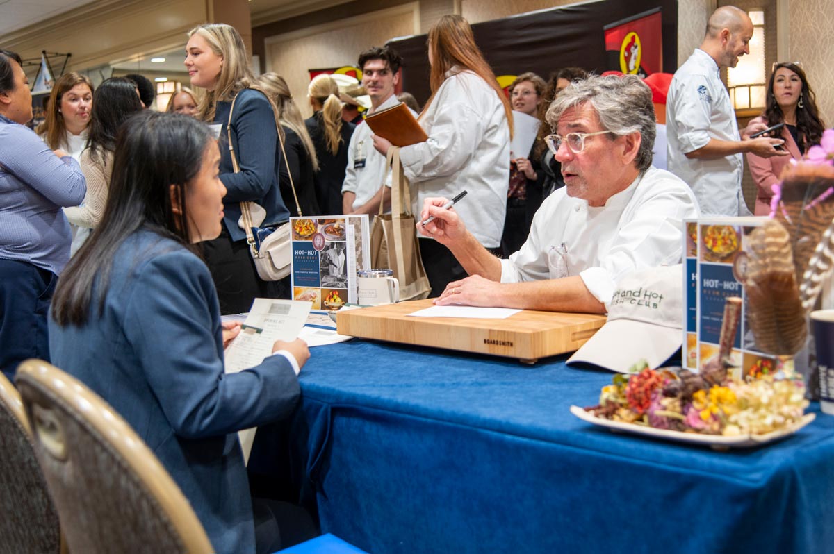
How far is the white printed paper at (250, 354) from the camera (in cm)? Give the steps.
Opposite edges: (310, 302), (244, 462)
True size ~ 33.3 cm
Size in pixels = sqrt((310 - 244)**2 + (462 - 302)**2) = 173 px
Focal length ~ 790 px
Depth = focal length * true size / size in pixels = 790 * 33.3 / 173 = 152.1 cm
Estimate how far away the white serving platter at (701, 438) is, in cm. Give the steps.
Opposite edges: (570, 412), (813, 421)
True size ~ 27.8 cm
Size in pixels = sqrt((813 - 570)**2 + (421 - 412)**2) = 243 px
Depth = focal length * true size / size in pixels = 790 * 27.8 / 243 = 90.4 cm
